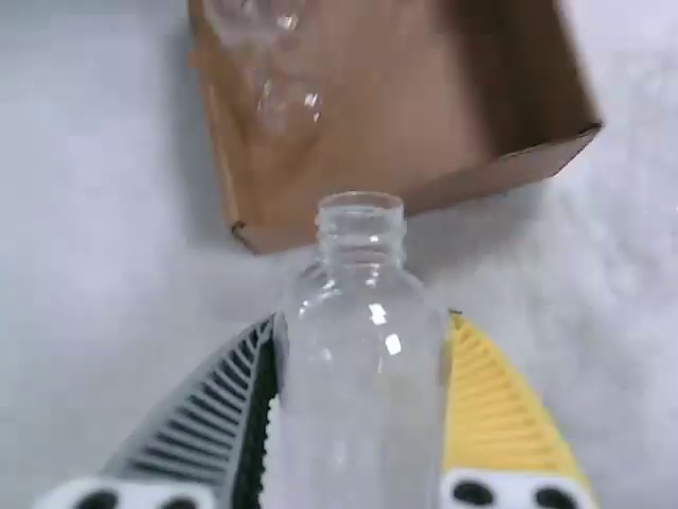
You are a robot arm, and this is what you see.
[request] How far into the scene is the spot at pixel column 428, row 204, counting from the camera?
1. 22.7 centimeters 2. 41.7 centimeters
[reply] 1
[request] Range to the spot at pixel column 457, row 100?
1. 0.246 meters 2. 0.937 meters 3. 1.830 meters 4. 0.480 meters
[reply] 1
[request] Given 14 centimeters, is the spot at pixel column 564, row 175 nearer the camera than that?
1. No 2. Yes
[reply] 1
